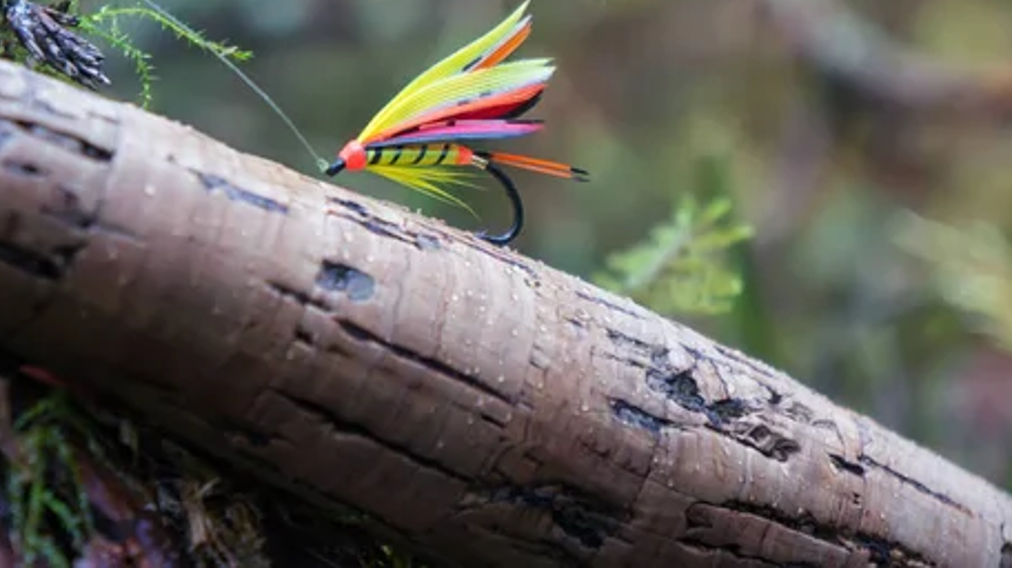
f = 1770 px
**camera to the yellow feather at x=458, y=92 distance pls
(a) 18.6 cm
(b) 27.6 cm
(c) 12.6 cm
(d) 8.5 cm**
a

**how long is the thing, the yellow feather at x=458, y=92**
2.2 cm

